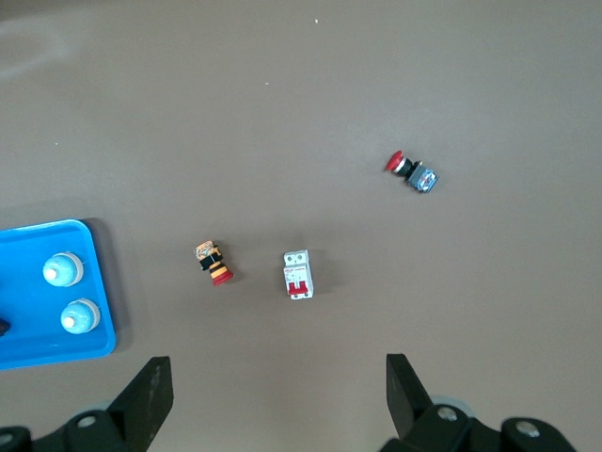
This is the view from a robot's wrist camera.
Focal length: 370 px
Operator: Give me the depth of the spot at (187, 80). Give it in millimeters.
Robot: 625 millimeters
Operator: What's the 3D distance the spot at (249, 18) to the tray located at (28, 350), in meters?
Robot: 0.754 meters
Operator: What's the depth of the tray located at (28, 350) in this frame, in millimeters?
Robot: 713 millimeters
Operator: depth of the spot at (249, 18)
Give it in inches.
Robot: 23.7 inches
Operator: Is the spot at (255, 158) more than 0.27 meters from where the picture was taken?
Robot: yes
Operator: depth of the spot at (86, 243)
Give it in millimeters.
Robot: 649 millimeters
